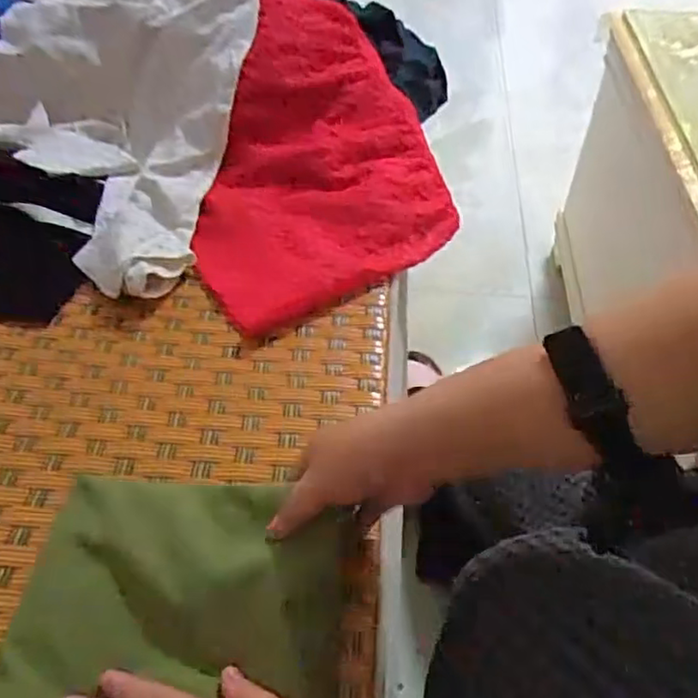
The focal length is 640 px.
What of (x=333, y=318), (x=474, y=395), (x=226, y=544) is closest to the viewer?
(x=474, y=395)

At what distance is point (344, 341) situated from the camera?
586 mm

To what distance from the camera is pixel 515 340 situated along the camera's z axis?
133.9cm

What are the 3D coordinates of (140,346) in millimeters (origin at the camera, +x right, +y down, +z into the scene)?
(-190, -2, 586)

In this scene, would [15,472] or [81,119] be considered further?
[81,119]

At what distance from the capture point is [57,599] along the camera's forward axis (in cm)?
39.8

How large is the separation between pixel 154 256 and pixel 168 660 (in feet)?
1.22

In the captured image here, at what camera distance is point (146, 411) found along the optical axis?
0.54m

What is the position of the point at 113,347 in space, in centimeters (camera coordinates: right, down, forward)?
(-21.3, -0.1, 58.5)

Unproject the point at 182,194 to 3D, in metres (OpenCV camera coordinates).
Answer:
(-0.182, -0.169, 0.703)

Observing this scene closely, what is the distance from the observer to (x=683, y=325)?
0.33m

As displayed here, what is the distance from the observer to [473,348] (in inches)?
54.47

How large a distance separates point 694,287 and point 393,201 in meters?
0.41

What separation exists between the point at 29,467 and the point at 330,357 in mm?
257

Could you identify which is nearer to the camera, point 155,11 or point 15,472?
point 15,472

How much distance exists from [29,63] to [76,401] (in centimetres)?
45.4

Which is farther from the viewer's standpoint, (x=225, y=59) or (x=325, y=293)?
(x=225, y=59)

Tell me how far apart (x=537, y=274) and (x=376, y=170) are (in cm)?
68.6

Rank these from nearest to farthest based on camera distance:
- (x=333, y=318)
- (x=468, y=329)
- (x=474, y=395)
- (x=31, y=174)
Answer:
(x=474, y=395) < (x=333, y=318) < (x=31, y=174) < (x=468, y=329)

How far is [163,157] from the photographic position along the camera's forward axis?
73.6 cm

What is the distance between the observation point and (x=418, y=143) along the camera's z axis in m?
0.78

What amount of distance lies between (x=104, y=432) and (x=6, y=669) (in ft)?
0.61

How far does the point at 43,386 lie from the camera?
0.56 metres
